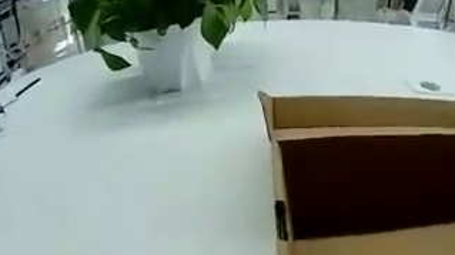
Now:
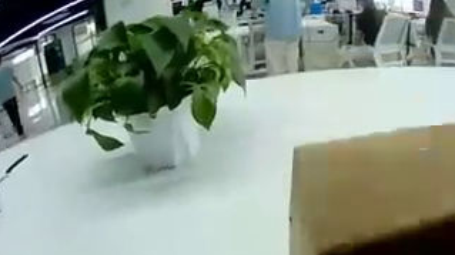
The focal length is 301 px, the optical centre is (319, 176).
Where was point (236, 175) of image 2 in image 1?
[241, 103]
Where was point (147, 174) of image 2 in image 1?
[153, 96]
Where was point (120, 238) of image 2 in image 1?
[107, 156]
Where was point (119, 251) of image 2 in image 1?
[103, 168]
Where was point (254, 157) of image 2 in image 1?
[265, 88]
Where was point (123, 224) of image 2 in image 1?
[114, 142]
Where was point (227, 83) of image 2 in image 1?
[248, 12]
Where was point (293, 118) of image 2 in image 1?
[314, 58]
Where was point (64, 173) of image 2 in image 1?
[71, 96]
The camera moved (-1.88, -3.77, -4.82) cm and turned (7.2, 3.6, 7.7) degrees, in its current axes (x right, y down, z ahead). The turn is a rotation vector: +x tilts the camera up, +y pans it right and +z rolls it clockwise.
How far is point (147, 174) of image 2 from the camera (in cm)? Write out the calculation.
Match in image 1: (153, 96)
Lens distortion: too large to triangulate
Estimated depth: about 52.4 cm
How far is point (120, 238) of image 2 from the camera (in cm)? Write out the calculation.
Match in image 1: (107, 156)
Lens distortion: too large to triangulate
Estimated depth: about 37.4 cm
